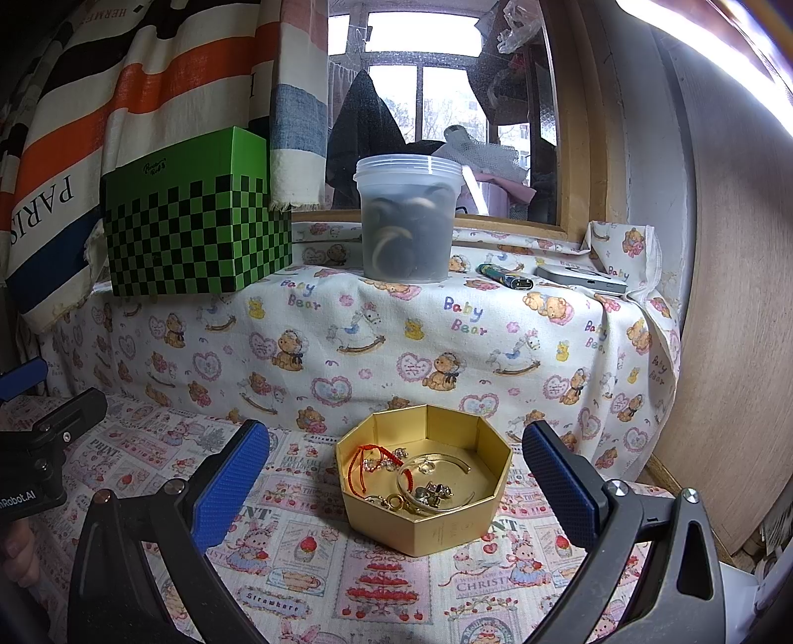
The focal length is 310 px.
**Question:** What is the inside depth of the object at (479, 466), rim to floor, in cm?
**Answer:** 4

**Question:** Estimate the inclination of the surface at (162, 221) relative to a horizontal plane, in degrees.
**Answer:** 86

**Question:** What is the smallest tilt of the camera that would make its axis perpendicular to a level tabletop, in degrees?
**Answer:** 74

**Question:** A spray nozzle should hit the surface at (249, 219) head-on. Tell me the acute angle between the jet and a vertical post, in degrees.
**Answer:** 89

